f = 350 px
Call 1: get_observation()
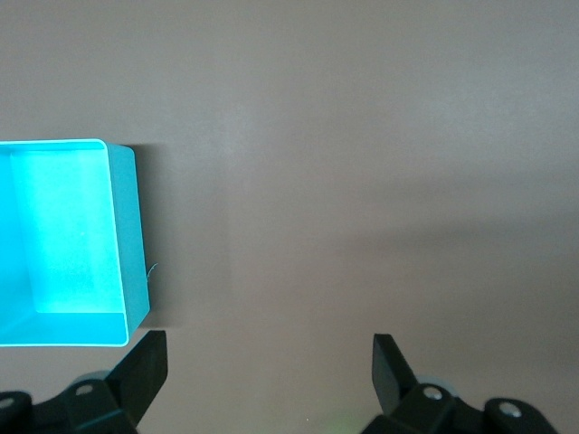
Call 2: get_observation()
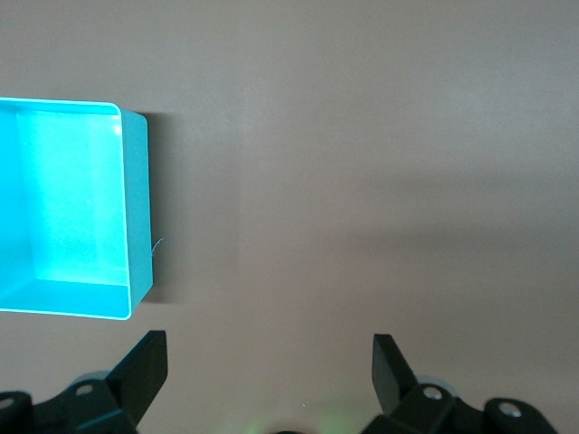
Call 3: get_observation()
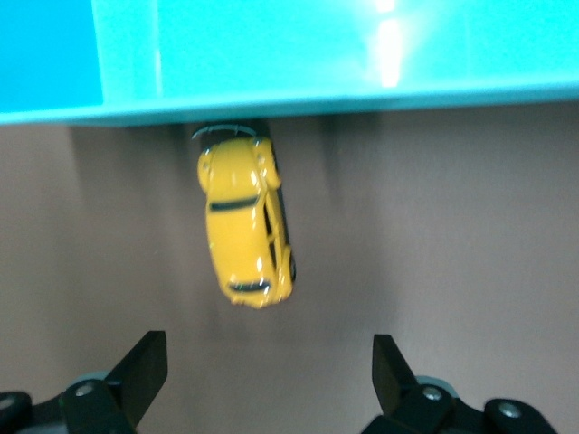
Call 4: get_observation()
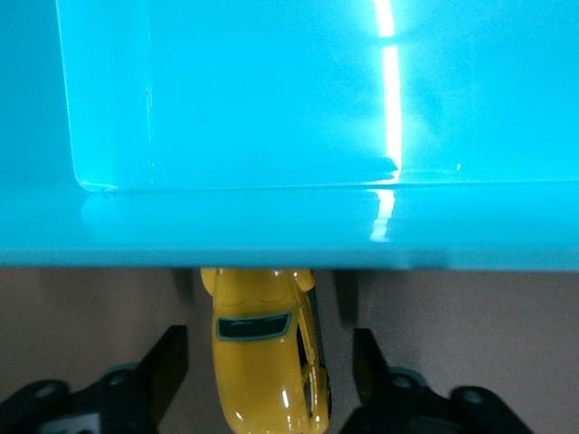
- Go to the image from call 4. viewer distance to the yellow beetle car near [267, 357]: 137 mm
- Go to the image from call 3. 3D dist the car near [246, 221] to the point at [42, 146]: 164 mm
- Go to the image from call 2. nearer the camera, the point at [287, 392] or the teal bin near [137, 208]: the teal bin near [137, 208]
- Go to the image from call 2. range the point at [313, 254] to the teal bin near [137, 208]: 296 mm
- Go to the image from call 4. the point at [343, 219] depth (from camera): 105 mm
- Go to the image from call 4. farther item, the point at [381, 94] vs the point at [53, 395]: the point at [381, 94]
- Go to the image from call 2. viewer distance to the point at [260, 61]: 540 mm
